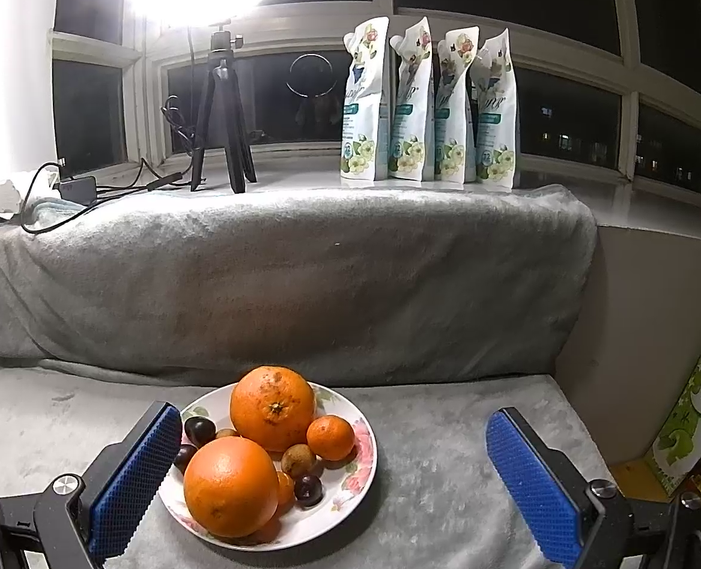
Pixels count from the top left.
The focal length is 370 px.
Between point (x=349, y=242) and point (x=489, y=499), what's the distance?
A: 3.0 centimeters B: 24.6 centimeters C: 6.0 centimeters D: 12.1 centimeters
B
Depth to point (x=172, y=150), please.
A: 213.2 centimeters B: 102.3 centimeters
B
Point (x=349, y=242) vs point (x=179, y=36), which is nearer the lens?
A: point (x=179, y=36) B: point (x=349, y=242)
B
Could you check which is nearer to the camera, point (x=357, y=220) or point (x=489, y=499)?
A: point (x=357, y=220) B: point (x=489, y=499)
B
